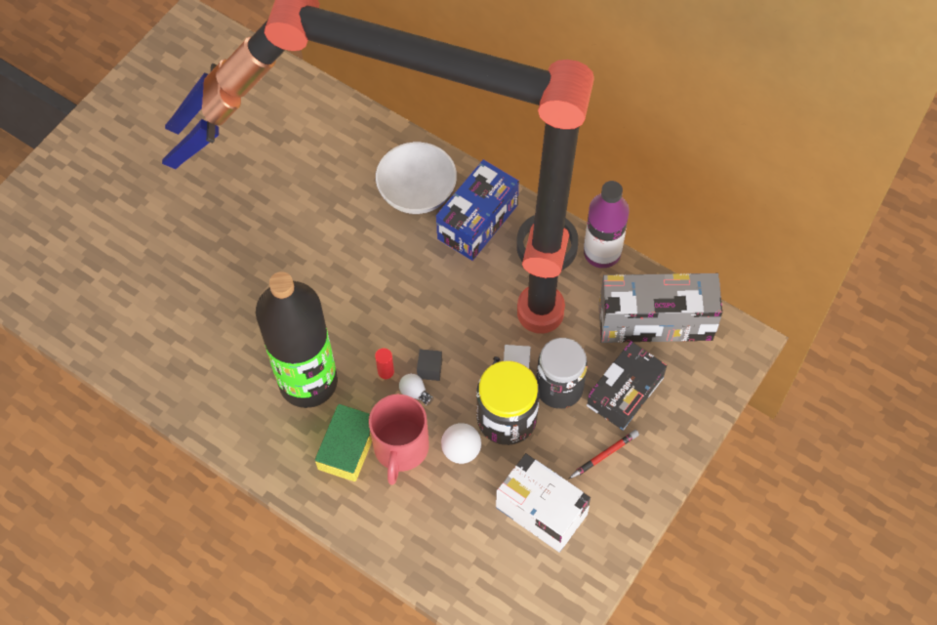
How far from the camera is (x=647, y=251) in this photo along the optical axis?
8.793 feet

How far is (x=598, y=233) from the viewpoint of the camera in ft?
6.746

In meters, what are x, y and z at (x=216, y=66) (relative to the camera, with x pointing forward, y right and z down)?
(1.829, -0.331, -0.322)

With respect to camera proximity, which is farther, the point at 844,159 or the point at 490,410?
the point at 844,159

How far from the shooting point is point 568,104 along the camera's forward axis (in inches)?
61.79

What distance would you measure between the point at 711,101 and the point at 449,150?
42.1cm

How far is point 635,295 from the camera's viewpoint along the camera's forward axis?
2.014m

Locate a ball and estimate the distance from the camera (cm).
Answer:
(461, 442), 195.8 cm

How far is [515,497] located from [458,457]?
0.371 feet

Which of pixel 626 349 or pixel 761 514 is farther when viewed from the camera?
pixel 761 514

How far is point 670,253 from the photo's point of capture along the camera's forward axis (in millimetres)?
2635

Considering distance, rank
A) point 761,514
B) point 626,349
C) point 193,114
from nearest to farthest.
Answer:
point 193,114 → point 626,349 → point 761,514

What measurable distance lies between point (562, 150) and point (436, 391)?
0.517 meters

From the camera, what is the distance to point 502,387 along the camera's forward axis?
1.930 m

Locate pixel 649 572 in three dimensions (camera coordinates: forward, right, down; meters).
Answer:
(2.772, 0.360, 0.517)

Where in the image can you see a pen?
(605, 453)

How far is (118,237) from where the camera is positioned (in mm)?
2175

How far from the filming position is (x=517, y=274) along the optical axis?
7.020 feet

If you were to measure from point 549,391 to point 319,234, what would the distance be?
0.457 meters
